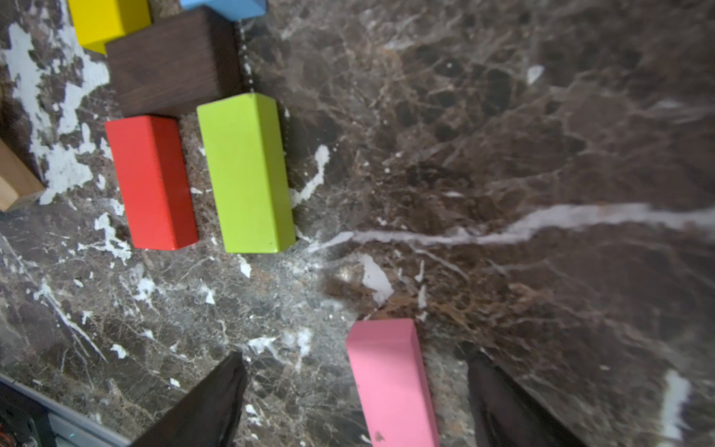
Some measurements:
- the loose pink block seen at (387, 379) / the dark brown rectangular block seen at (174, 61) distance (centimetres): 15.1
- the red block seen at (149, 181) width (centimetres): 3.3
